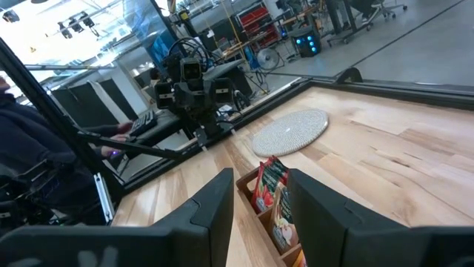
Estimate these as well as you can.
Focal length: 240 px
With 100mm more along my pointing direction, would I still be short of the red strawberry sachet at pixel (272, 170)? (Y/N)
Y
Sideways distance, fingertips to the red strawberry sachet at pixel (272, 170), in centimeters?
Should be 4.0cm right.
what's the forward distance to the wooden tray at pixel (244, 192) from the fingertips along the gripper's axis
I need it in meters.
0.230m ahead.
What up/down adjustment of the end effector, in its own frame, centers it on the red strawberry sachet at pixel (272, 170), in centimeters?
Go 12.0cm down.
